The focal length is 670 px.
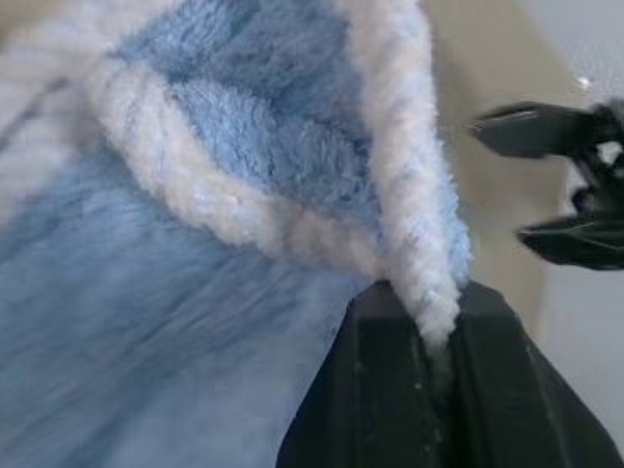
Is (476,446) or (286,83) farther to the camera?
(286,83)

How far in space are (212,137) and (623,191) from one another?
0.811 ft

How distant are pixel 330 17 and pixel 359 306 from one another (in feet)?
0.138

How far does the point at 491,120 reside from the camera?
13.20 inches

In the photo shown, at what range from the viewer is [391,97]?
7.8 centimetres

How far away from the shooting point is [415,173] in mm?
78

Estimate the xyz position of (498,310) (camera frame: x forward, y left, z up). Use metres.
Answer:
(0.075, -0.021, -0.009)

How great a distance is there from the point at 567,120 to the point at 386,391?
0.300 meters

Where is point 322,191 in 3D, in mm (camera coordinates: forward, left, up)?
(103, -2, 7)

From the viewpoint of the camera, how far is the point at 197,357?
11.4cm

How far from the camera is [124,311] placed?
116 millimetres

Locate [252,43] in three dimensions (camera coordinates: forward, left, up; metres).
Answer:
(0.101, 0.009, 0.029)

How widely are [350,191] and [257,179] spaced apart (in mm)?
14

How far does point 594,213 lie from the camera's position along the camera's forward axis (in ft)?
0.928

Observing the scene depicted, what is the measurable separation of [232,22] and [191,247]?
1.49 inches

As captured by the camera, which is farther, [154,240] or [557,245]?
[557,245]

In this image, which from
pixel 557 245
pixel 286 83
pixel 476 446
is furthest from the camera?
pixel 557 245

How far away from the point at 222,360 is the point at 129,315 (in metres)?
0.019

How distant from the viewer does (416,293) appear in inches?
2.97

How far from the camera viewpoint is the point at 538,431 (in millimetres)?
63

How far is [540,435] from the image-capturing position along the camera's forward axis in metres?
0.063

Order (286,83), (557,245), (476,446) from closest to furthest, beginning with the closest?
1. (476,446)
2. (286,83)
3. (557,245)
